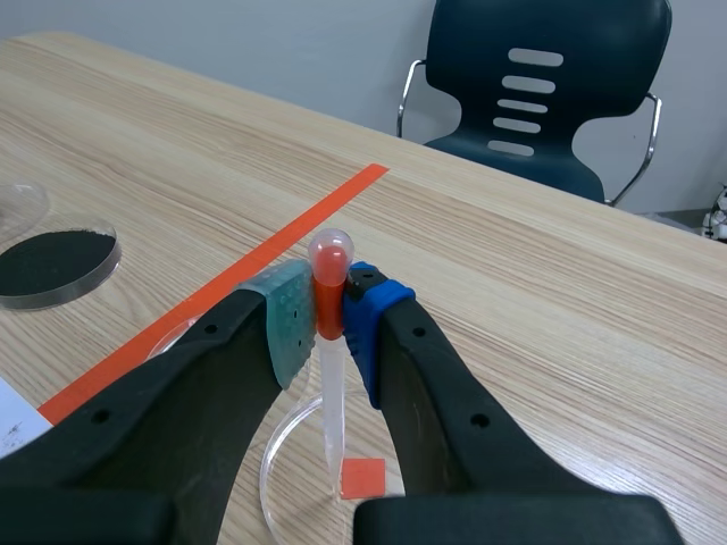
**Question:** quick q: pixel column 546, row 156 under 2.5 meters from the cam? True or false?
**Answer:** True.

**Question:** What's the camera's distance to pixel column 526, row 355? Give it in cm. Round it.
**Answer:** 27 centimeters.

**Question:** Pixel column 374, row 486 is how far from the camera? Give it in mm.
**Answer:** 209 millimeters.

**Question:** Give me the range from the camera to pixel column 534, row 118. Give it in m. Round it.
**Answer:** 1.01 meters.

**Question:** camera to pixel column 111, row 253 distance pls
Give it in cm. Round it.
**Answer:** 31 centimeters.

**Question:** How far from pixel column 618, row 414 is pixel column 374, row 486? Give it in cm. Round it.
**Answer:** 14 centimeters.

